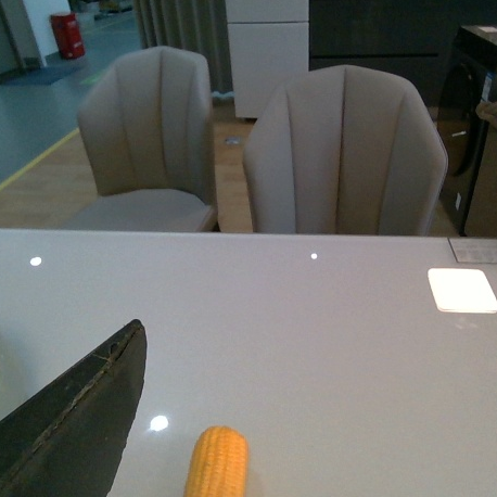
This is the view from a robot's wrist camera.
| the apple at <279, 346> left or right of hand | apple not found |
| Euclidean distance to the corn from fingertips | 12.9 inches |
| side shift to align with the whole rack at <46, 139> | not visible |
